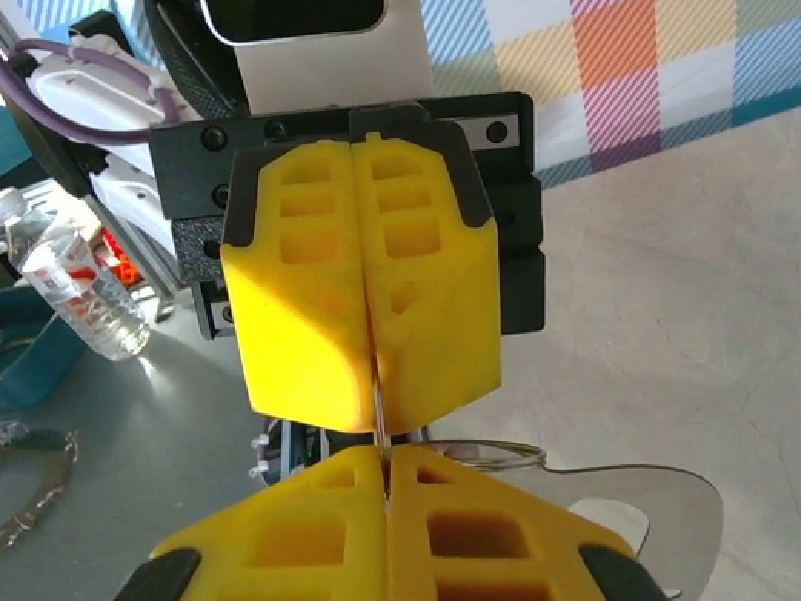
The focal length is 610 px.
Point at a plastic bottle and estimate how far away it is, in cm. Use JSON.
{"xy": [51, 254], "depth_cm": 62.2}
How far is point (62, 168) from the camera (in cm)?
43.7
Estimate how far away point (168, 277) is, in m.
0.78
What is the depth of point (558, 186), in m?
0.70
